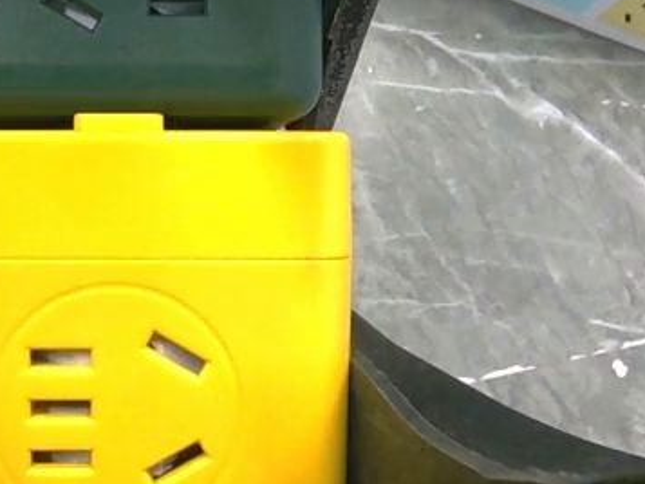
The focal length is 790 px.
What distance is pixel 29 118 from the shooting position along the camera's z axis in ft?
0.332

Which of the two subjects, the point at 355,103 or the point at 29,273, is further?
the point at 355,103

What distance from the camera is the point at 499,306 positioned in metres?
0.369

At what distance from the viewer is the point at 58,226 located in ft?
0.300

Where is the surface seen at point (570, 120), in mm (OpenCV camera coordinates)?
(114, -58, 399)

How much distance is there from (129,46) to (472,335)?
28.5 cm

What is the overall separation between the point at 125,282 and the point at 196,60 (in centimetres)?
3.1

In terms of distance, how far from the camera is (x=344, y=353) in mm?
103

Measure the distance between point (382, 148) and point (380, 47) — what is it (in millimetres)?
52

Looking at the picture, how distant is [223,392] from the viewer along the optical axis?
97mm

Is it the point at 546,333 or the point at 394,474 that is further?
the point at 546,333

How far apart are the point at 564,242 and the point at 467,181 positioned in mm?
51

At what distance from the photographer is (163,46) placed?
101mm

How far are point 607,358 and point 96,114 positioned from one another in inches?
12.66

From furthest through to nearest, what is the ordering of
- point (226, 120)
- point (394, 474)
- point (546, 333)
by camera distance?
1. point (546, 333)
2. point (226, 120)
3. point (394, 474)

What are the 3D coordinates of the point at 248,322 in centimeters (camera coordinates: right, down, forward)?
(-0.9, 1.0, 9.7)

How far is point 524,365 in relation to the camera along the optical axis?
1.197ft

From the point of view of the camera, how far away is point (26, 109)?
0.327ft

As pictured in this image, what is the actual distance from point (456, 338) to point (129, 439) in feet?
0.914

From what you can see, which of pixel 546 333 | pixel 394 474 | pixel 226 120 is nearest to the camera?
pixel 394 474

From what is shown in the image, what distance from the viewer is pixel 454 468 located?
7.1cm

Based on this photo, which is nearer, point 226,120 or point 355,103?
point 226,120

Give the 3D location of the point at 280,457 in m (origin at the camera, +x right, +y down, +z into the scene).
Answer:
(-0.006, 0.027, 0.099)
